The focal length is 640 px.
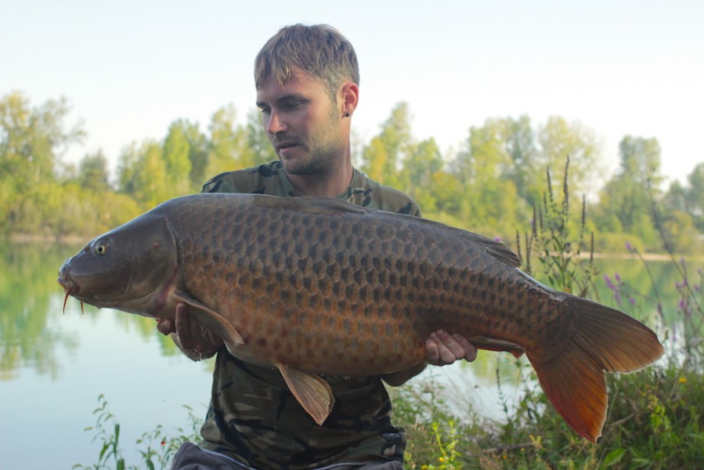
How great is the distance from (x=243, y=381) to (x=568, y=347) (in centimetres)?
95

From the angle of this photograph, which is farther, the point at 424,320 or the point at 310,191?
the point at 310,191

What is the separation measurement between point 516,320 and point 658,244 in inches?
1232

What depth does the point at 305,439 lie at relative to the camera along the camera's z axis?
6.23ft

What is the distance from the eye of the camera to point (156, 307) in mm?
1719

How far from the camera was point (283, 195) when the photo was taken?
2.19 metres

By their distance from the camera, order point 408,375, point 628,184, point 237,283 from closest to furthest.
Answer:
1. point 237,283
2. point 408,375
3. point 628,184

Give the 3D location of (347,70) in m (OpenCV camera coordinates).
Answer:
(-0.02, -0.58, 2.29)

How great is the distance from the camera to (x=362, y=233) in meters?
1.76

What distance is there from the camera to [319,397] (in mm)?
1677

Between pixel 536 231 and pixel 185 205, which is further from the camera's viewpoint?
pixel 536 231

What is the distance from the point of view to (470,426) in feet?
12.6

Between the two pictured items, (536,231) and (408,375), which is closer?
(408,375)

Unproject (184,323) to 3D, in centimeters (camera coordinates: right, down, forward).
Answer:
(-44, 23, 170)

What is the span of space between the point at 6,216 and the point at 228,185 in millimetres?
27748

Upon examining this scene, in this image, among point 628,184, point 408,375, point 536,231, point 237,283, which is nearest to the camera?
point 237,283

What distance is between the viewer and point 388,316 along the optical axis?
66.8 inches

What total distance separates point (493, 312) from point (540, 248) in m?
2.03

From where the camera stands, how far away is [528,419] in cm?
352

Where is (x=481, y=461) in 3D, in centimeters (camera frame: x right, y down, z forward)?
(60, 105, 298)

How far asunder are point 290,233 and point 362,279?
23 centimetres

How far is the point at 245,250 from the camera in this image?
170 centimetres

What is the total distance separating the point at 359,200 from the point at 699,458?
2.06 metres
